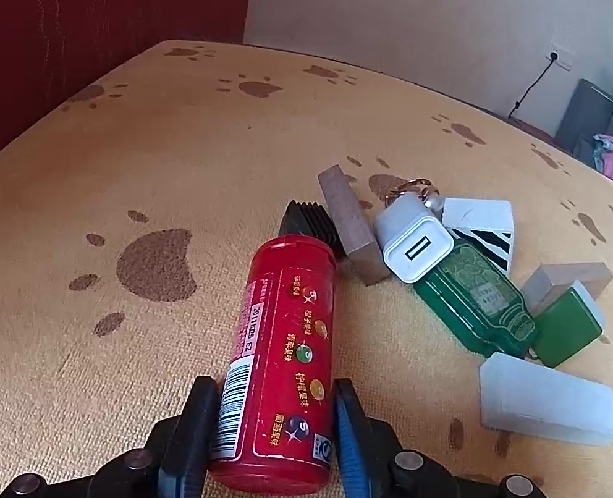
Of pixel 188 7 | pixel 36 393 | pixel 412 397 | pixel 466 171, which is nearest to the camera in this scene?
pixel 36 393

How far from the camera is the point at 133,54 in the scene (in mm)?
408

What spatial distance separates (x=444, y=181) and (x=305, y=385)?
0.221 metres

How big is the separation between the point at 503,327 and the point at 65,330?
18.4cm

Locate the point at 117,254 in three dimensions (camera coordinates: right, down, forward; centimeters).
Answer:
(-8.5, 0.1, 15.6)

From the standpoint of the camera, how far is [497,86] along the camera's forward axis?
1469mm

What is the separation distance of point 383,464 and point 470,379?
0.312 feet

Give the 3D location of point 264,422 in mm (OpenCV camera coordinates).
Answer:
(-10, 44, 90)

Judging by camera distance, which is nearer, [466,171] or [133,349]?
[133,349]

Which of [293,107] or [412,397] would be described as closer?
[412,397]

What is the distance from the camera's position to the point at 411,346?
0.157m

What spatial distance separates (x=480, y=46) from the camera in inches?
53.85

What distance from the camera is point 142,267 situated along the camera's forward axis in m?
0.155

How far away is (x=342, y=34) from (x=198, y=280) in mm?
1567

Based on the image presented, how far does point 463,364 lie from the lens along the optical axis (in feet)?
0.512

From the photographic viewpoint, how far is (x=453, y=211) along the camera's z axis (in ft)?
0.680

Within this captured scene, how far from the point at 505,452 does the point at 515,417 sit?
0.016m

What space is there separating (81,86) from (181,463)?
0.363m

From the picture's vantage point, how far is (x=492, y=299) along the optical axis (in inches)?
6.44

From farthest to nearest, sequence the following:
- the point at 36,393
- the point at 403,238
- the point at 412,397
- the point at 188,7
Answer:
the point at 188,7, the point at 403,238, the point at 412,397, the point at 36,393

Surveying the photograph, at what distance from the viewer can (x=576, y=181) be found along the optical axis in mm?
399

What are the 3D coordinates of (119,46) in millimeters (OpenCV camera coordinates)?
(-208, -244, 361)

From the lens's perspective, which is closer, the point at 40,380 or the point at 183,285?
the point at 40,380
